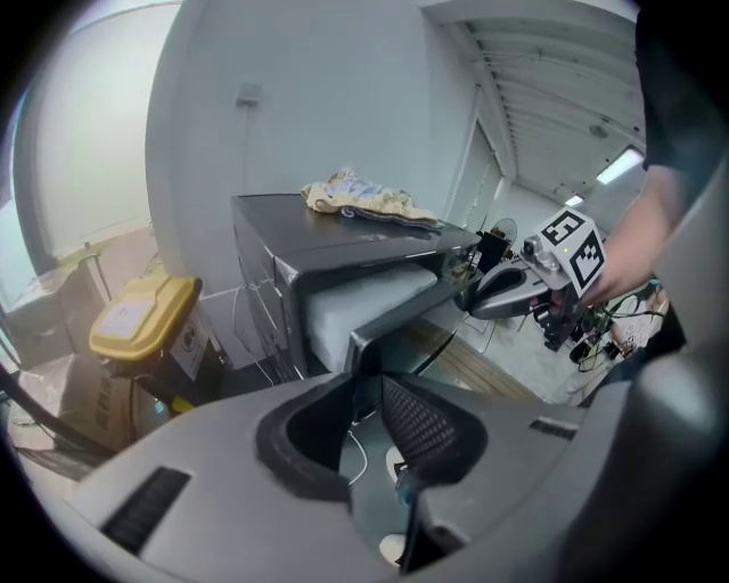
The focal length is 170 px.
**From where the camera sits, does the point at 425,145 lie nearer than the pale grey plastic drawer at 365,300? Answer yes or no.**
no

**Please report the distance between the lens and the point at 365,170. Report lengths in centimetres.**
Roughly 87.4 centimetres from the viewpoint.

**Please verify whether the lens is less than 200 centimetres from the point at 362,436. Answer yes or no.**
yes

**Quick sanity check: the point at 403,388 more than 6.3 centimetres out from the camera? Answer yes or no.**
yes

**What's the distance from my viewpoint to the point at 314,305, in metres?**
The depth is 0.128 metres.

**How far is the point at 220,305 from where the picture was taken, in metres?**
Roughly 0.554 metres from the viewpoint.

